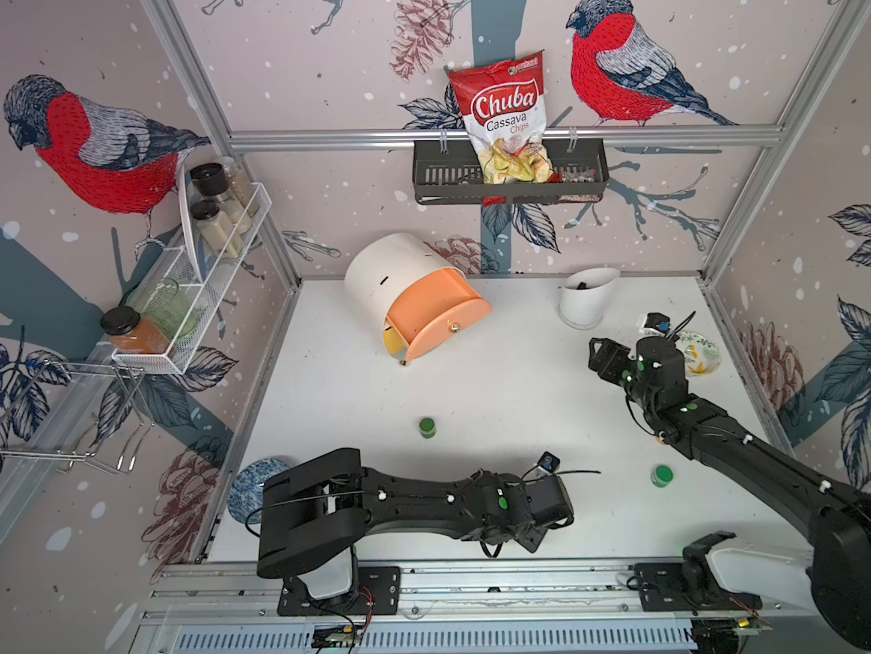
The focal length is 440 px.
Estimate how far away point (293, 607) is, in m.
0.729
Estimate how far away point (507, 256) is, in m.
1.235
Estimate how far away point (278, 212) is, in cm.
110.4
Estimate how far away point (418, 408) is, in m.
0.971
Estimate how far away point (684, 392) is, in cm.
66.0
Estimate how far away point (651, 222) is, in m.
1.176
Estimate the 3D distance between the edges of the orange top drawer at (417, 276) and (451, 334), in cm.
13.8
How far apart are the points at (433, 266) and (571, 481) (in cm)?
51.6
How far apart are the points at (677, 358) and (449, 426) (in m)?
0.497
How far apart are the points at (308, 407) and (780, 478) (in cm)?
86.6
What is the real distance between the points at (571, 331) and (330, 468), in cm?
74.5
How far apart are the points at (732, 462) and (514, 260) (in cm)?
80.4
